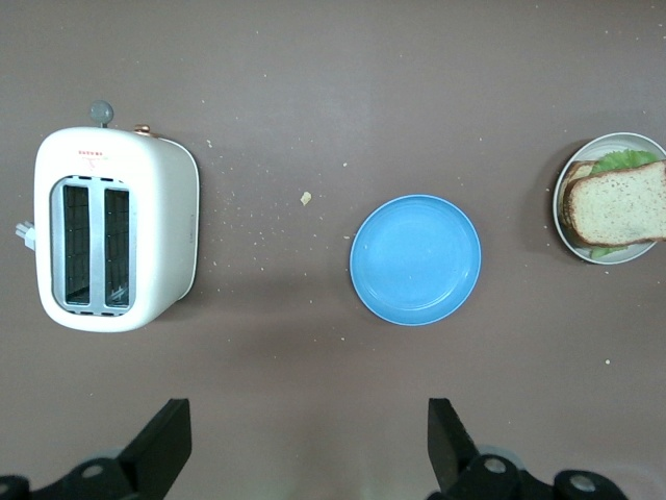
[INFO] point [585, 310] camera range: 66.0 centimetres
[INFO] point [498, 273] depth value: 63.7 centimetres
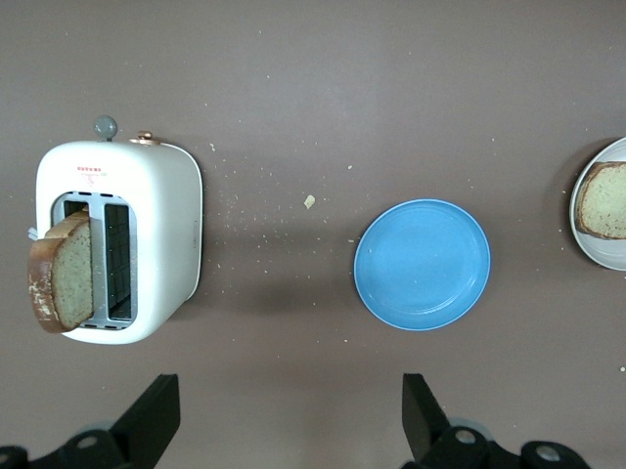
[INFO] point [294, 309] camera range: 58.5 centimetres
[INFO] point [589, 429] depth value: 63.5 centimetres
